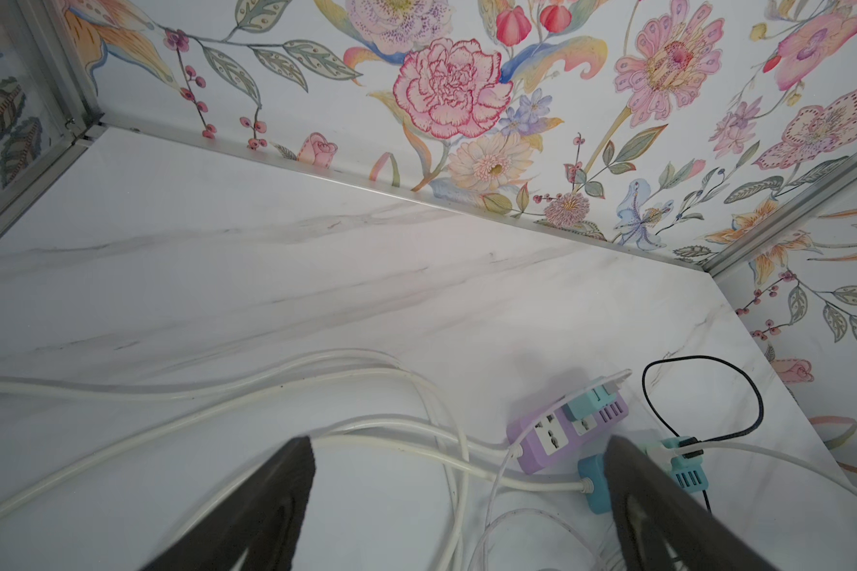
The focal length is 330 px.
The fingertips would draw even with the purple power strip at pixel x=553, y=438 after a forward move of 16.7 centimetres.
For alignment with the purple power strip at pixel x=553, y=438, the direction of travel is right.
